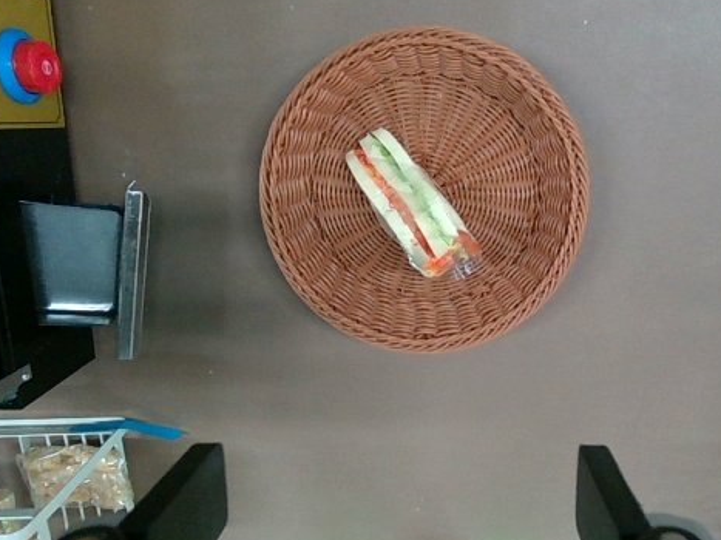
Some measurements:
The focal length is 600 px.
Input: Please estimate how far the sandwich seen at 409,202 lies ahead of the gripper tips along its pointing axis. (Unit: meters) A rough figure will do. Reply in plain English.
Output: In the pointing direction, the distance still to close between the jaws and the sandwich seen at 409,202 is 0.34 m.
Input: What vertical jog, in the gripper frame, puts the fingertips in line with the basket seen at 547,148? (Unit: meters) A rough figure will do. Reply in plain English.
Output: The gripper's vertical error to the basket seen at 547,148, expressed in its own frame, is 0.09 m up.
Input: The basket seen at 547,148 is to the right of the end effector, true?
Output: yep
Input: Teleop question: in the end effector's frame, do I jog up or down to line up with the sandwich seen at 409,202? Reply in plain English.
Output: For pointing at the sandwich seen at 409,202, the required vertical shift in the end effector's frame is up.
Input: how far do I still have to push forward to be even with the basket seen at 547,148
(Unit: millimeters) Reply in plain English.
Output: The fingertips would draw level with the basket seen at 547,148 after a forward move of 400 mm.
